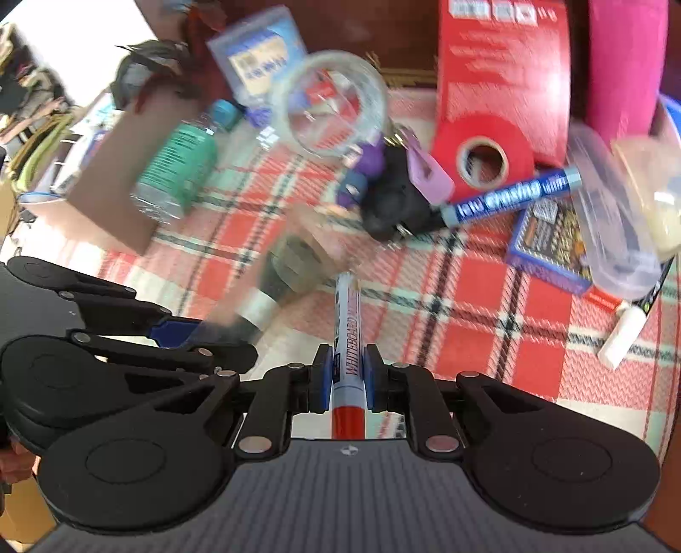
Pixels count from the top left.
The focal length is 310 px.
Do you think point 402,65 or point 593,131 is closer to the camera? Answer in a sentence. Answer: Of point 402,65 and point 593,131, nearest the camera position is point 593,131.
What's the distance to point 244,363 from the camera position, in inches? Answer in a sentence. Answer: Point 244,363 has a depth from the camera of 6.9 inches.
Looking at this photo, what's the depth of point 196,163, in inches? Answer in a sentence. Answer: In camera coordinates, point 196,163 has a depth of 10.8 inches.
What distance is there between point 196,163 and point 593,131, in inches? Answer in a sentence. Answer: The segment joining point 196,163 and point 593,131 has a length of 14.3 inches.
